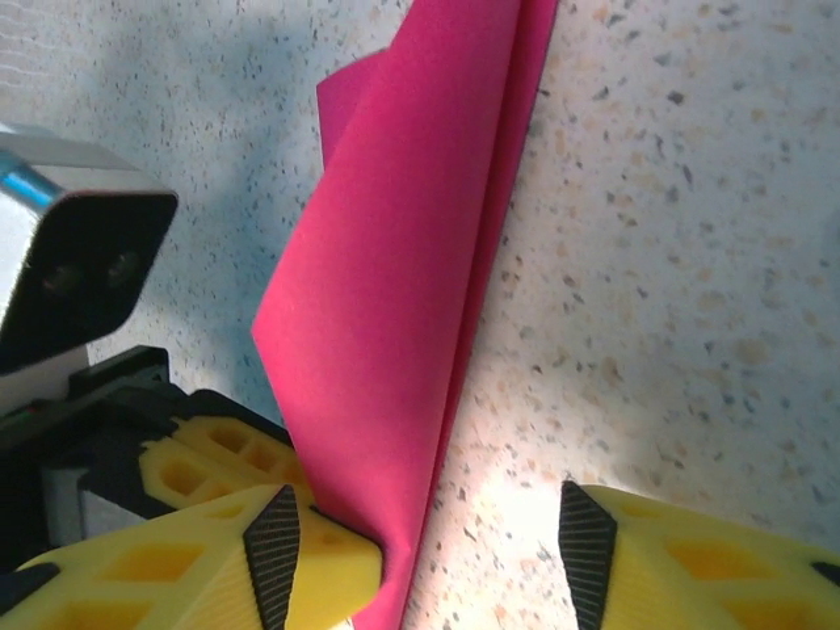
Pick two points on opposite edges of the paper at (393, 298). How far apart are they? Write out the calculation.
Actual size ≈ 4.6 cm
Edge pixels: (278, 269), (476, 319)
Apparent size = sqrt((476 - 278)^2 + (319 - 269)^2) = 204 px
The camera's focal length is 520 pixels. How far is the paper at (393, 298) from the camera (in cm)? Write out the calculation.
Distance from the camera = focal length * actual size / apparent size = 520 * 4.6 / 204 = 11.7 cm
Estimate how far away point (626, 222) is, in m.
0.097
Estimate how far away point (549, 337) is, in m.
0.110
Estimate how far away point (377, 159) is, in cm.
10.3
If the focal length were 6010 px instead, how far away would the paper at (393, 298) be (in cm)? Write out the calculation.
Distance from the camera = focal length * actual size / apparent size = 6010 * 4.6 / 204 = 135.5 cm
